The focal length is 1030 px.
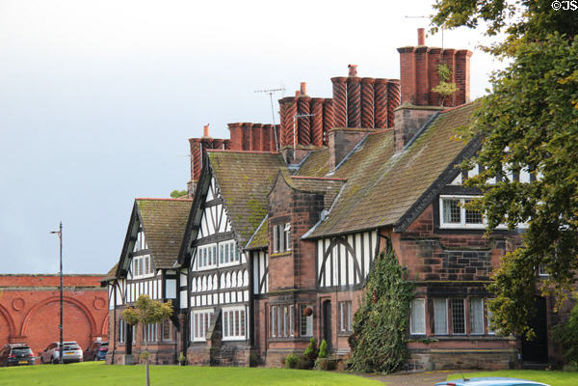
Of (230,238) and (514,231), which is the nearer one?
(514,231)

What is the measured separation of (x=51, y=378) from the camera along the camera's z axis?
3822 cm

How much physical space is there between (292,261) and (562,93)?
1995 cm

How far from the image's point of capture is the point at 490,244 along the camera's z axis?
33375mm

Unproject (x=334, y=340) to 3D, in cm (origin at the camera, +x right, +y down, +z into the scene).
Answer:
(166, 532, 3716)

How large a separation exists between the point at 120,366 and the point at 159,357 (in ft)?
10.8

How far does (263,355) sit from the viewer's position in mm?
42562

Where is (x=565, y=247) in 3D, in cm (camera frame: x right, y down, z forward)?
(639, 126, 2369)

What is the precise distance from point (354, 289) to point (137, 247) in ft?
70.4

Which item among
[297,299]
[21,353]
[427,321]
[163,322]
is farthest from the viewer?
[21,353]

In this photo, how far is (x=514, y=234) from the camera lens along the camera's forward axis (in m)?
33.6

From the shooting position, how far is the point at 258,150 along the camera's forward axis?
58281 millimetres

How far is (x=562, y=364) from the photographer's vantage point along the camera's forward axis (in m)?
33.3

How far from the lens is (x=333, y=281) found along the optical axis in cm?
3741

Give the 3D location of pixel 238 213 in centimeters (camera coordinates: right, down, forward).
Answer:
(-219, 90, 4450)

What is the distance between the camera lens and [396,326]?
32.9 m

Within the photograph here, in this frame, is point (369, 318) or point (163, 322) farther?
point (163, 322)

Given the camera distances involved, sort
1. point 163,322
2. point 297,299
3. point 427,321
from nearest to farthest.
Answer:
point 427,321, point 297,299, point 163,322

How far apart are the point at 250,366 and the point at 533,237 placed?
2136cm

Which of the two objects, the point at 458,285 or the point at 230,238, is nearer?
the point at 458,285

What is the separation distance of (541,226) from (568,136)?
172 inches

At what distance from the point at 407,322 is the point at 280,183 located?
9.01 m

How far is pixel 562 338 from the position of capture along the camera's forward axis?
3253cm
